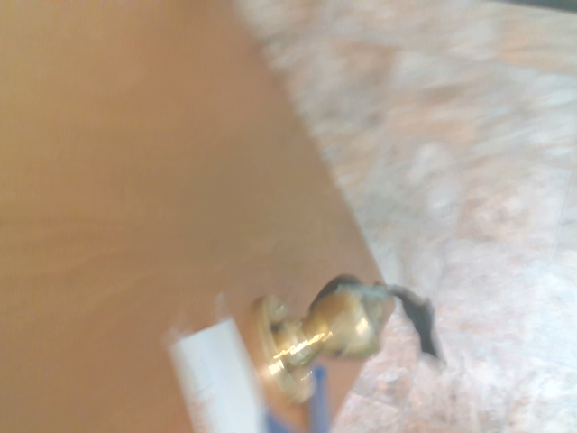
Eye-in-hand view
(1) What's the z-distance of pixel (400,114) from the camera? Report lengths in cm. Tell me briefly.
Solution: Seen from the camera, pixel (400,114) lies at a depth of 120.5 cm.
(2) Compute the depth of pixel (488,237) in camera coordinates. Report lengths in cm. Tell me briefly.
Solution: Pixel (488,237) is at a depth of 115.6 cm.
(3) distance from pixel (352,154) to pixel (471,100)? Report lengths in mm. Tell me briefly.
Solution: A straight line from pixel (352,154) to pixel (471,100) would be 273 mm long.
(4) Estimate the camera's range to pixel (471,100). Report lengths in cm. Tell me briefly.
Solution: Pixel (471,100) sits 117.8 cm from the camera.
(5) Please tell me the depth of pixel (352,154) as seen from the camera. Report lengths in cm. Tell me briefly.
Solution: Along the camera's viewing axis, pixel (352,154) is 121.9 cm out.
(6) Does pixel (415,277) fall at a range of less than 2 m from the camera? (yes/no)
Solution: Yes
